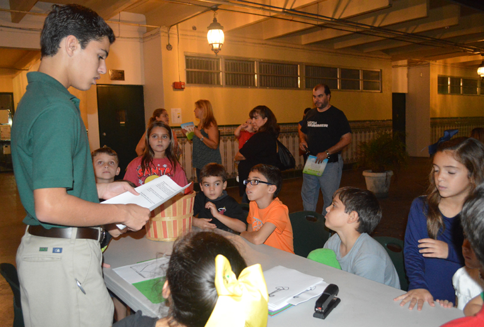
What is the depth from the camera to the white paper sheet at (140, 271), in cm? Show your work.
Edges: (113, 270), (169, 258)
Real size across the line of sight ~ 25.7 cm
Size in the image = sqrt((169 - 113)**2 + (270 - 258)**2) = 57 px
Focal length ~ 360 px
Depth = focal length * real size / size in the image = 360 * 25.7 / 57 = 162.3 cm
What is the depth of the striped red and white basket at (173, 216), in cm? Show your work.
Edges: (145, 236), (193, 205)
Real size across the line of sight ~ 31.3 cm
Size in the image = sqrt((193 - 145)**2 + (236 - 205)**2) = 57 px
Depth = focal length * real size / size in the image = 360 * 31.3 / 57 = 197.7 cm
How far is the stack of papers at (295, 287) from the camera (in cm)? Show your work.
Edges: (268, 309), (327, 284)
Real size across the line of sight ~ 24.8 cm
Size in the image = sqrt((327 - 268)**2 + (309 - 284)**2) = 64 px
Depth = focal length * real size / size in the image = 360 * 24.8 / 64 = 139.5 cm
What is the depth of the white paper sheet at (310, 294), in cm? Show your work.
Edges: (291, 304), (329, 284)
Real size across the line of sight ~ 15.8 cm
Size in the image = sqrt((329 - 291)**2 + (304 - 284)**2) = 43 px
Depth = focal length * real size / size in the image = 360 * 15.8 / 43 = 132.3 cm
